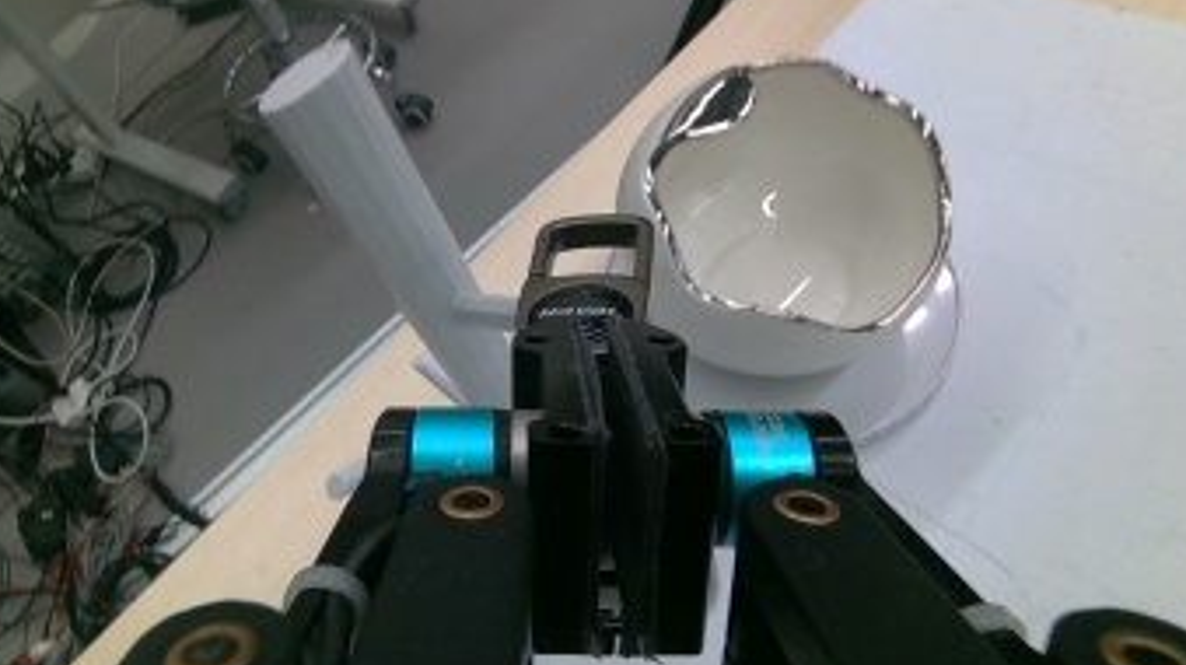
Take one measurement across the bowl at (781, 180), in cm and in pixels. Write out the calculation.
Physical size ≈ 12.6 cm
Opposite edges: (749, 67), (833, 367)
Size in pixels = sqrt((833 - 749)^2 + (367 - 67)^2) = 312 px
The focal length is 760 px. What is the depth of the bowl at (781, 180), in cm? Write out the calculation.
Depth = focal length * physical size / size in pixels = 760 * 12.6 / 312 = 30.7 cm
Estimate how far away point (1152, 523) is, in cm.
29.3
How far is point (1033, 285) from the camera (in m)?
0.360
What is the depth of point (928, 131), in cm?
29.7
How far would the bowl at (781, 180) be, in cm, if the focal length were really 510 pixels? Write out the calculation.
Depth = focal length * physical size / size in pixels = 510 * 12.6 / 312 = 20.6 cm
